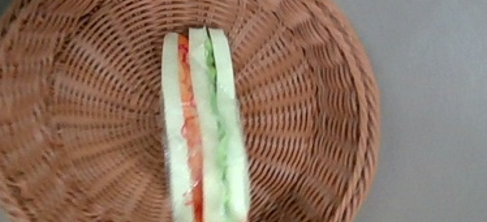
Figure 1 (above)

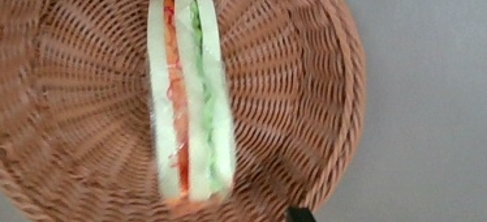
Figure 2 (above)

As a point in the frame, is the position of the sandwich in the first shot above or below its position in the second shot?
Below
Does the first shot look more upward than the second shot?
Yes
